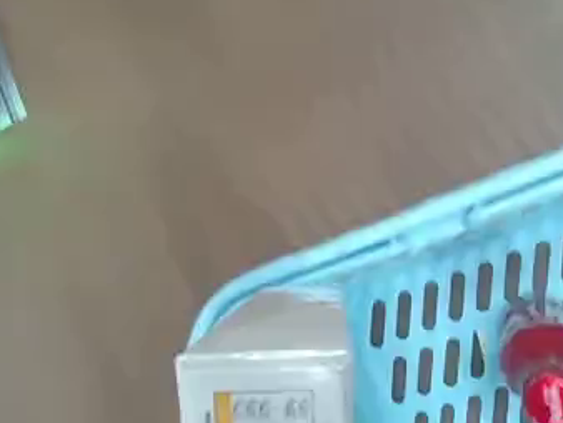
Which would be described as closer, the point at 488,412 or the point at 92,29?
the point at 488,412

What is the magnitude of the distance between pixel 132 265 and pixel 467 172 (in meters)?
0.297

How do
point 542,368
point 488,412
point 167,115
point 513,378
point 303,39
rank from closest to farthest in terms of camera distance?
point 542,368 → point 513,378 → point 488,412 → point 303,39 → point 167,115

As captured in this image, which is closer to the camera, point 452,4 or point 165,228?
point 452,4

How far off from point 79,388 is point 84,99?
0.865 ft

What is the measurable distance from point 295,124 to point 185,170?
104mm

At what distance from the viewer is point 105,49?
0.578 metres

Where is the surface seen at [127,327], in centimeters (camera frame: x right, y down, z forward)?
(-13.7, 10.4, 58.0)

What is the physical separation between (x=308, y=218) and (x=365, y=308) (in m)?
0.086

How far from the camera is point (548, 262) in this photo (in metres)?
0.462

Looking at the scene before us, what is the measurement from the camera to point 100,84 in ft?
1.907

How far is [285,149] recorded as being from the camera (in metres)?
0.528

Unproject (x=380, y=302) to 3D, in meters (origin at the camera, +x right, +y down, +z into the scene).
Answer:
(0.079, 0.072, 0.502)

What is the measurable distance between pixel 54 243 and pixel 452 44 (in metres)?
0.387

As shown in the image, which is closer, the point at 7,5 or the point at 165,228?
the point at 165,228

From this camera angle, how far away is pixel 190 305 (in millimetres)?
559

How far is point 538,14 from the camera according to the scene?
46.3 cm

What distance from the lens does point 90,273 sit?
1.938 ft

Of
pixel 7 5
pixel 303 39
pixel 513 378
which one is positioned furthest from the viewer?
pixel 7 5

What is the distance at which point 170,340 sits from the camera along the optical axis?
0.566 meters

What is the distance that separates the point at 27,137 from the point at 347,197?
0.994 ft

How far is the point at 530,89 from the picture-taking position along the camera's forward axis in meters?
0.466

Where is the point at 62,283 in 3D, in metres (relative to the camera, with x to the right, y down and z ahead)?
(-0.200, 0.067, 0.600)
